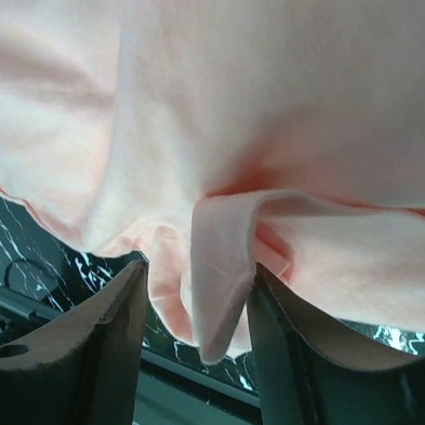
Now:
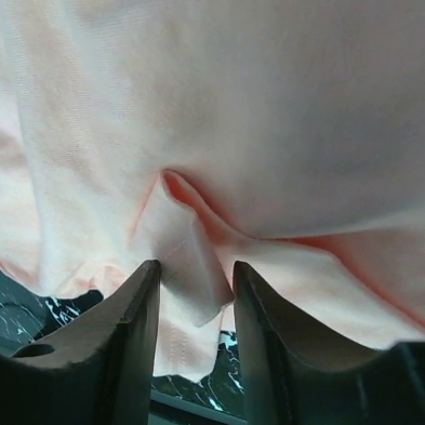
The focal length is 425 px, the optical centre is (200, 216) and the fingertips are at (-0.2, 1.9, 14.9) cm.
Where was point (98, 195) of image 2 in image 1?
[189, 141]
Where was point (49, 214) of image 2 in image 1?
[123, 159]
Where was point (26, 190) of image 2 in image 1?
[90, 134]
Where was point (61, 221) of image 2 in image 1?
[133, 168]
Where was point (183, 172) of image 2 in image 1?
[298, 120]
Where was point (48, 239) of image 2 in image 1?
[109, 188]
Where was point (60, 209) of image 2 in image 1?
[137, 153]
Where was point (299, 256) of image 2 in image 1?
[407, 231]
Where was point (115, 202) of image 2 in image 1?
[206, 151]
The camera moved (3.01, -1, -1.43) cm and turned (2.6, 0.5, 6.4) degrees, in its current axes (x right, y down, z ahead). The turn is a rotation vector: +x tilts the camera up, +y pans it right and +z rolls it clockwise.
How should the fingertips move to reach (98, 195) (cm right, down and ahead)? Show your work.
In image 1: (189, 141)
Lens distortion: small
With the camera's turn undone = (189, 141) rotated by (-2.6, -0.5, -6.4) degrees = (178, 163)
Disparity in x = 178 - 98 = 80 px
Pixels from centre = 178 - 200 = -22 px
Depth = (focal length · move right - pixels from centre · move ahead) / disparity = (425 · 3.01 - (-22) · (-1.43)) / 80 = (1279.25 - 31.46) / 80 = 1247.79 / 80 = 15.6 cm
Right of the camera = (x - centre x) · depth / focal length = (98 - 200) · 15.6 / 425 = -3.7 cm
Down from the camera = (y - centre y) · depth / focal length = (195 - 216) · 15.6 / 425 = -0.8 cm
Offset = (right, down, depth) - fingertips = (-3.7, -0.8, 15.6) - (-0.2, 1.9, 14.9) = (-3.5, -2.7, 0.7) cm
Between the fingers? no
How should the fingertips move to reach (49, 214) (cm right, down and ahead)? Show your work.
In image 1: (123, 159)
Lens distortion: small
With the camera's turn undone = (123, 159) rotated by (-2.6, -0.5, -6.4) degrees = (115, 188)
Disparity in x = 115 - 49 = 66 px
Pixels from centre = 115 - 200 = -85 px
Depth = (focal length · move right - pixels from centre · move ahead) / disparity = (425 · 3.01 - (-85) · (-1.43)) / 66 = (1279.25 - 121.55) / 66 = 1157.7 / 66 = 17.5 cm
Right of the camera = (x - centre x) · depth / focal length = (49 - 200) · 17.5 / 425 = -6.2 cm
Down from the camera = (y - centre y) · depth / focal length = (214 - 216) · 17.5 / 425 = -0.1 cm
Offset = (right, down, depth) - fingertips = (-6.2, -0.1, 17.5) - (-0.2, 1.9, 14.9) = (-6.0, -2.0, 2.6) cm
Between the fingers? no
